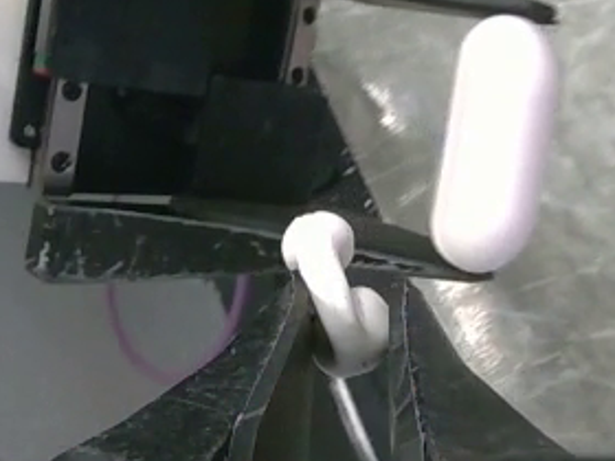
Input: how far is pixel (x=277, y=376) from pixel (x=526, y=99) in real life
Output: They're about 13.0 cm apart.
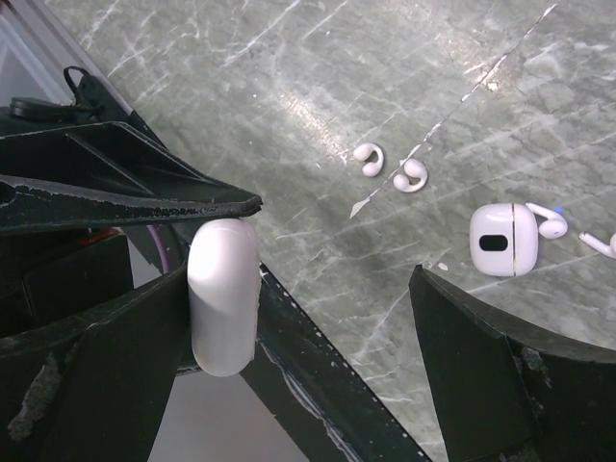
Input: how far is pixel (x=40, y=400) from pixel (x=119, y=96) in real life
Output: They're about 45.8 cm apart.
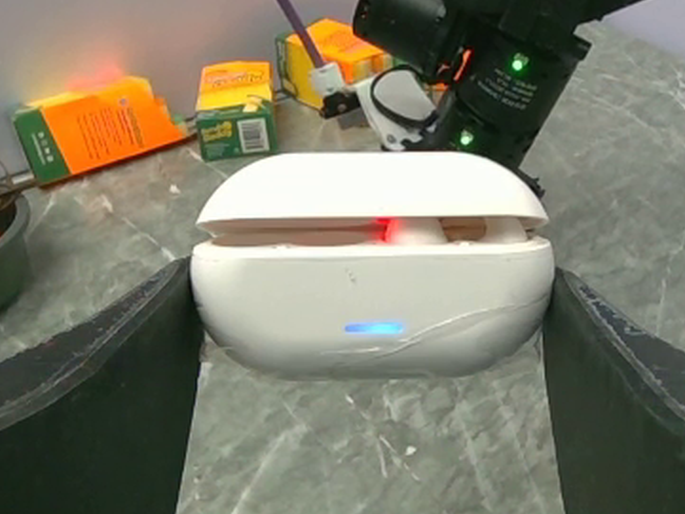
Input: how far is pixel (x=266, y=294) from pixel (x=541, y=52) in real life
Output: They're about 26.9 cm apart.
